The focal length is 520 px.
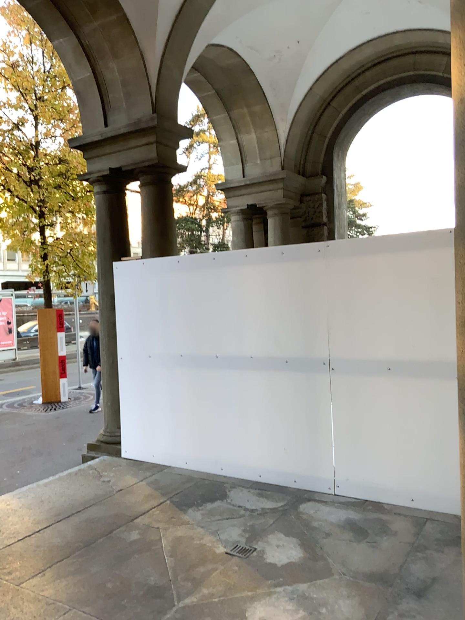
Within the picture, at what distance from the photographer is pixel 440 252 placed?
3.79m

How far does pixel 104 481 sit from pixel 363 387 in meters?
2.49

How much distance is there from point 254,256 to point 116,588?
2.77 m

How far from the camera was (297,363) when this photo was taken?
4434 millimetres

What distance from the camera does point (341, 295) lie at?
421cm

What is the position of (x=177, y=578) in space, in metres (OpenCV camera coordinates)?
(-0.32, 1.63, 3.04)

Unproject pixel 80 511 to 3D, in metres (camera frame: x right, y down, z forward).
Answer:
(-1.20, 1.65, 4.09)

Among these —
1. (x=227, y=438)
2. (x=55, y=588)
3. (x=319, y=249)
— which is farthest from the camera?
(x=227, y=438)

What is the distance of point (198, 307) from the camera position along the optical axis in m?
4.95

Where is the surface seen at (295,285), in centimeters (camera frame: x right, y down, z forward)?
(55, -15, 442)

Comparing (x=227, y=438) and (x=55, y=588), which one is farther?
(x=227, y=438)

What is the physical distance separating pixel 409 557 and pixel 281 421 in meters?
1.60

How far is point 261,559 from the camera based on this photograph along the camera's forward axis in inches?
127

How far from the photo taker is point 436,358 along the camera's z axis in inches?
151

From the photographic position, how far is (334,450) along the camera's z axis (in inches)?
168

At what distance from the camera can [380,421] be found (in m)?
4.07

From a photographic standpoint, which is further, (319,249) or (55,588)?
(319,249)

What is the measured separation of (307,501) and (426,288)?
6.27 ft

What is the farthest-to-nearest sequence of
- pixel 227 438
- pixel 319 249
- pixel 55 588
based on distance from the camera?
pixel 227 438
pixel 319 249
pixel 55 588

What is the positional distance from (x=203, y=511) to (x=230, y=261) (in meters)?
2.14

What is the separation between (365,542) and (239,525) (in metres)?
0.89

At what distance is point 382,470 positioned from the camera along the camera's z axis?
405cm
